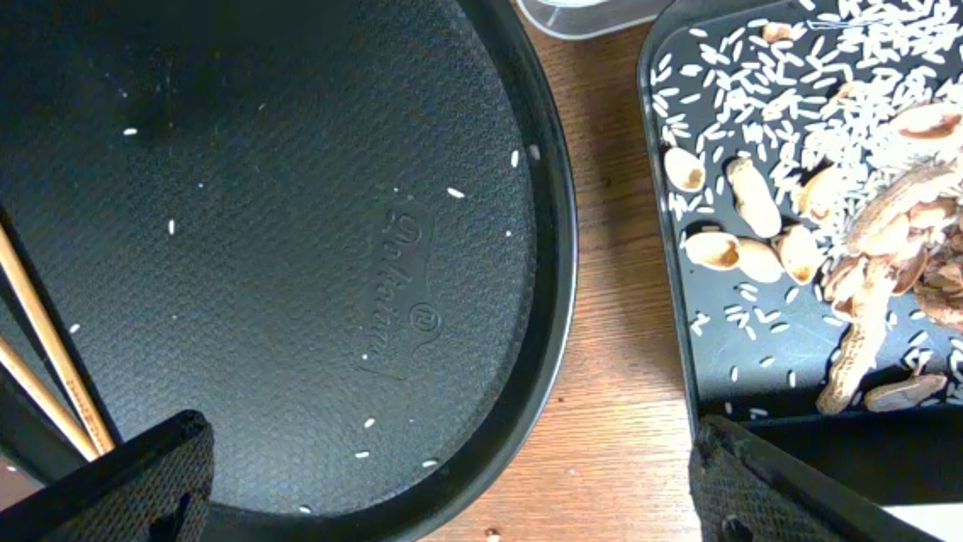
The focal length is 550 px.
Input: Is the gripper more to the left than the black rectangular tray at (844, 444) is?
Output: Yes
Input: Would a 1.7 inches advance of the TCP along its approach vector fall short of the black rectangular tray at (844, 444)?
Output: Yes
